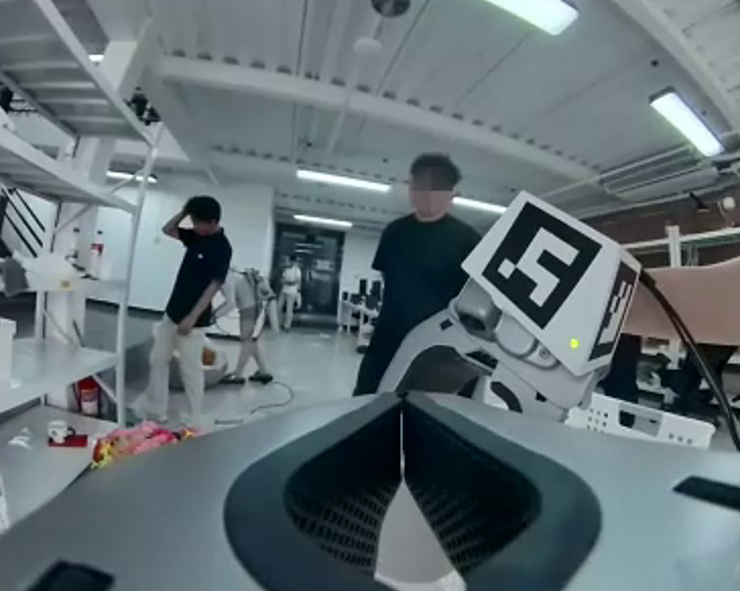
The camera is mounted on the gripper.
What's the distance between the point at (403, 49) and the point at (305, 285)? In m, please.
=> 4.35m
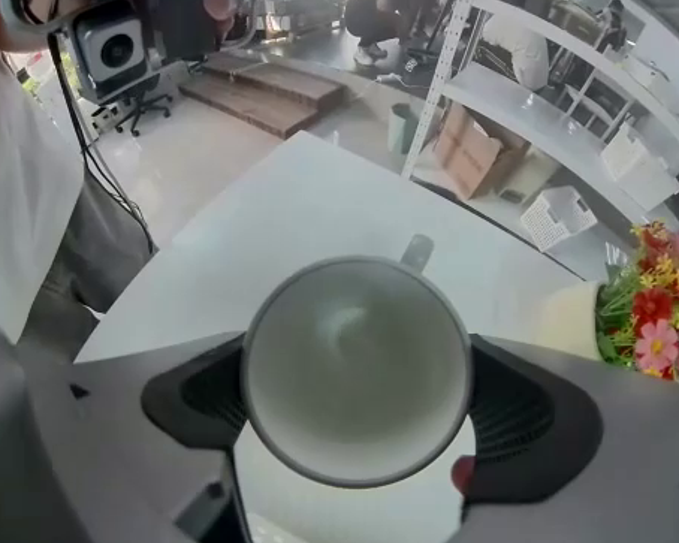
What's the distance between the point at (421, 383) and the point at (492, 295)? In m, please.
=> 0.24m
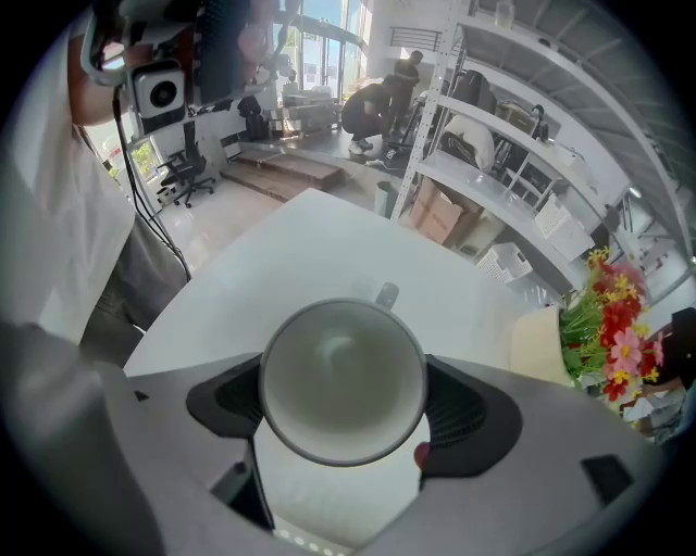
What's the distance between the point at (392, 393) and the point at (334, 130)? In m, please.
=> 3.46m
